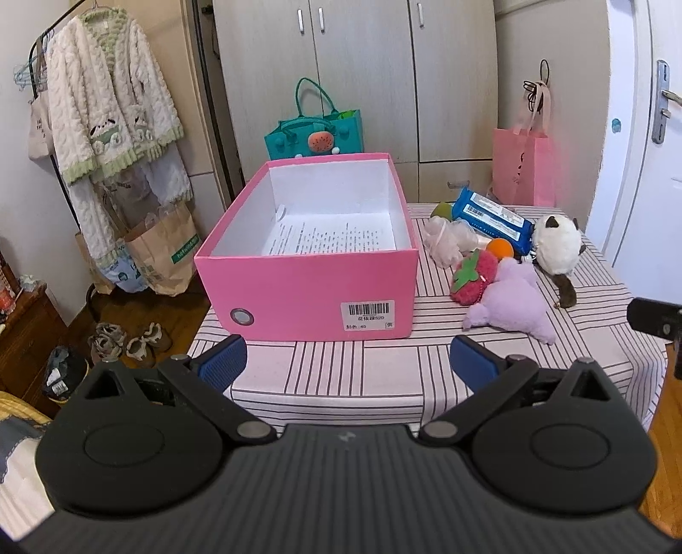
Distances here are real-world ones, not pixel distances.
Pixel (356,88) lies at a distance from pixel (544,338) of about 1.048 m.
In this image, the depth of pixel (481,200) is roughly 0.448 m.
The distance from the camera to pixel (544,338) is 0.283 m.
